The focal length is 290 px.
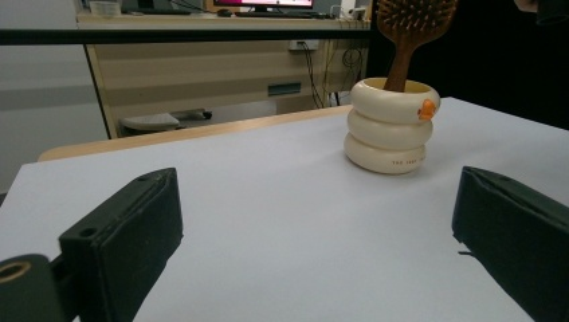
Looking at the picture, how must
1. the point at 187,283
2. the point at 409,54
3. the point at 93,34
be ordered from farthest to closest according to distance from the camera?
the point at 93,34 > the point at 409,54 > the point at 187,283

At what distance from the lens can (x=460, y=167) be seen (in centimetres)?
37.9

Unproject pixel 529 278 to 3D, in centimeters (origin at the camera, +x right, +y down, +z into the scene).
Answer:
(5.7, 2.7, 6.8)

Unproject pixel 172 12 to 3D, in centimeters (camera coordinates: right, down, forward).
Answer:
(-55.9, -73.8, 143.7)

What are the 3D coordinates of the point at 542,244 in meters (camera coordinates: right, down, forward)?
(0.057, 0.019, 0.064)

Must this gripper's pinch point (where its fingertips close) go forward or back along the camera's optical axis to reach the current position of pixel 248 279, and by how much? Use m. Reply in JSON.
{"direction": "forward", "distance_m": 0.098}

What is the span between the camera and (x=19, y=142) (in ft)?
3.694

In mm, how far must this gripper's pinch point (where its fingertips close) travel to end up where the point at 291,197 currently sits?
195

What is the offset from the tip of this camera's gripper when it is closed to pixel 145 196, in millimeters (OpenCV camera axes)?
(-44, 1, -41)

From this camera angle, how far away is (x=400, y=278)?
0.216 metres

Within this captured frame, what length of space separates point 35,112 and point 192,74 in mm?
631

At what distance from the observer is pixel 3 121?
107.8cm

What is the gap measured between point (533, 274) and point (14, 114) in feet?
4.901

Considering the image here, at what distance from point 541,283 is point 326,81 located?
5.766ft

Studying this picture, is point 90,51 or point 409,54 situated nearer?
point 409,54

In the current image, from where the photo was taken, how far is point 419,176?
0.354 m

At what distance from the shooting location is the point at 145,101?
134.5cm

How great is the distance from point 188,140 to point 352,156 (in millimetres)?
235

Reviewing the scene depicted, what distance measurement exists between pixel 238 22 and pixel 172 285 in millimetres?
1360

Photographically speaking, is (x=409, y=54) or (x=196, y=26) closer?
(x=409, y=54)

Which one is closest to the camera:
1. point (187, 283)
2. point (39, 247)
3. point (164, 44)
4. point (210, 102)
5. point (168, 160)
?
point (187, 283)

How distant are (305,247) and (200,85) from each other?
4.422ft

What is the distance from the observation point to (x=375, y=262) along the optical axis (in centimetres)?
22.9

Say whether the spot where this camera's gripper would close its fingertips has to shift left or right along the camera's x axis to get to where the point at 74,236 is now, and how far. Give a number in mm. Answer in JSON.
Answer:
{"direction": "left", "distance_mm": 50}

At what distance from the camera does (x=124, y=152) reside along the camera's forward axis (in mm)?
383

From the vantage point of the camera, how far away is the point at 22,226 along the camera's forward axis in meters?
0.253
